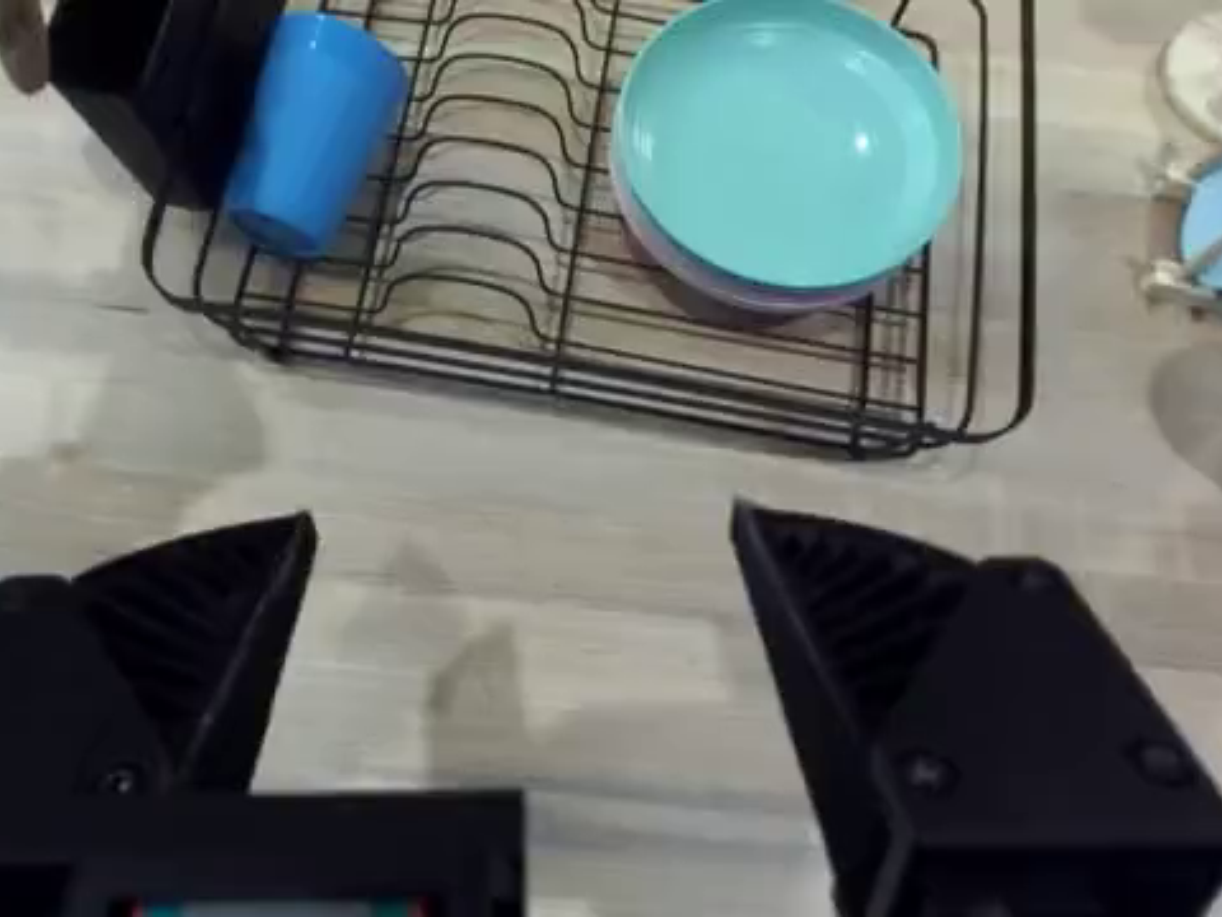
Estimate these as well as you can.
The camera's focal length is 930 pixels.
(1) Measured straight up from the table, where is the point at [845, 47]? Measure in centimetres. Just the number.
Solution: 6.1
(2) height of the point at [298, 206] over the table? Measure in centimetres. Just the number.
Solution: 7.0
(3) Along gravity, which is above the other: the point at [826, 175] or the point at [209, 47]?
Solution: point at [209, 47]
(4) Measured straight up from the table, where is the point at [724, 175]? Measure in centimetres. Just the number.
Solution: 5.2
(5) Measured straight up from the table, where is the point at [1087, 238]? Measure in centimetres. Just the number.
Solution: 0.0
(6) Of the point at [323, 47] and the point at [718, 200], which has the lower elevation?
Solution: point at [718, 200]
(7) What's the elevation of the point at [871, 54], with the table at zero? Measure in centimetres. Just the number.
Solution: 6.3
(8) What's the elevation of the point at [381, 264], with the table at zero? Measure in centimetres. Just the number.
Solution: 0.0
